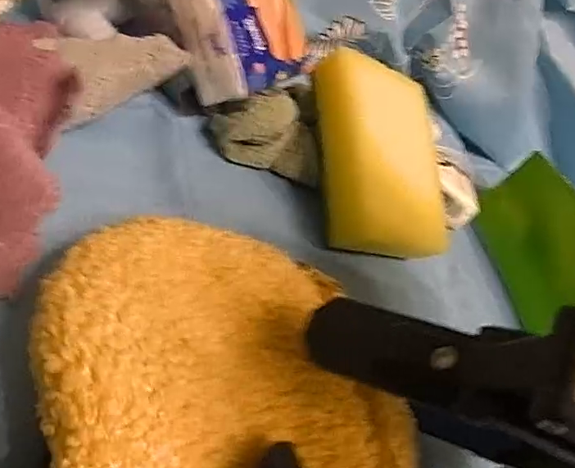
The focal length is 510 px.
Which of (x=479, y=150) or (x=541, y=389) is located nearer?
(x=541, y=389)

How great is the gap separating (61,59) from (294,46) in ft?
0.375

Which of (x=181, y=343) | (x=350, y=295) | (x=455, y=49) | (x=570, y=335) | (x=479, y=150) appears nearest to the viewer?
(x=570, y=335)

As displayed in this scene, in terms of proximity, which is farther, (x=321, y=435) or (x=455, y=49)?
(x=455, y=49)

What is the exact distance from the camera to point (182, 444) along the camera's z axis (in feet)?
0.334

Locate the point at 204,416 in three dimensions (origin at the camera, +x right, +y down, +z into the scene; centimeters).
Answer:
(-1.9, 4.2, 11.0)

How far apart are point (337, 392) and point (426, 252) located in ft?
0.404

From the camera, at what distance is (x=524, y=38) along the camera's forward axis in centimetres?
43.1

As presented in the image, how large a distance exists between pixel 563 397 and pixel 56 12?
255mm

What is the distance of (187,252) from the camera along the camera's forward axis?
137 millimetres

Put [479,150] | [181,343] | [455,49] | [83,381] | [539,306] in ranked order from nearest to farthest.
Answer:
[83,381] < [181,343] < [539,306] < [455,49] < [479,150]

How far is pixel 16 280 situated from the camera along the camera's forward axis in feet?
0.416

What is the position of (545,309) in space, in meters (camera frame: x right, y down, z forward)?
(0.173, 0.040, 0.300)

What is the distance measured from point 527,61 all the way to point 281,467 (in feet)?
1.611

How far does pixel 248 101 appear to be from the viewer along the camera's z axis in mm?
217

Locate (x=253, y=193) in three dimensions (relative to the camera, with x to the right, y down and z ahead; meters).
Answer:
(-0.014, -0.018, 0.218)

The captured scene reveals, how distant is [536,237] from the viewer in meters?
0.314

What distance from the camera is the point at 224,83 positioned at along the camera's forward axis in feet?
0.683

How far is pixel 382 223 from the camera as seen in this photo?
21.6 cm

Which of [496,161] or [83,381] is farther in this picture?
[496,161]

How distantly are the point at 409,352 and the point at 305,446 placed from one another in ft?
0.121

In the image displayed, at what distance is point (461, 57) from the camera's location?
43.7 cm

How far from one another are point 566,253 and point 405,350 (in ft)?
0.795
